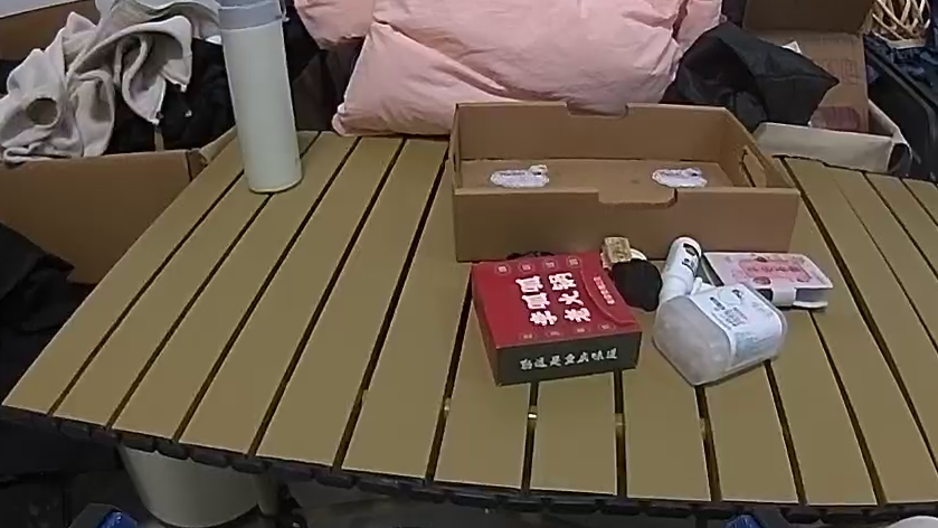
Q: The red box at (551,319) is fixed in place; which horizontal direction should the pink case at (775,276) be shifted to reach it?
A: left
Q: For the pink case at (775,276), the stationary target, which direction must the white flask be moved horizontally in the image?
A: right
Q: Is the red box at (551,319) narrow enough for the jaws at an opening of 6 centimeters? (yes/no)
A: no
